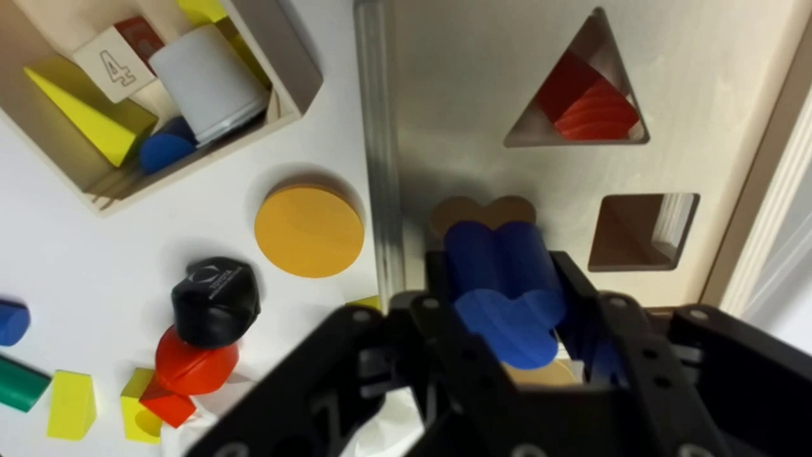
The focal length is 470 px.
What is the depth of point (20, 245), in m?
0.330
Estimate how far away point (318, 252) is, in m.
0.312
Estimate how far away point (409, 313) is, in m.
0.127
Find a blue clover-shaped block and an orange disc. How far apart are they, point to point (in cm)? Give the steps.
Blue clover-shaped block: at (505, 284), depth: about 14.2 cm
Orange disc: at (308, 229), depth: about 30.2 cm
Offset in the image plane: about 9.7 cm
Depth offset = 30.2 - 14.2 = 16.0 cm
Straight-line distance = sqrt(offset in the image plane^2 + depth offset^2) = sqrt(9.7^2 + 16.0^2) = 18.7 cm
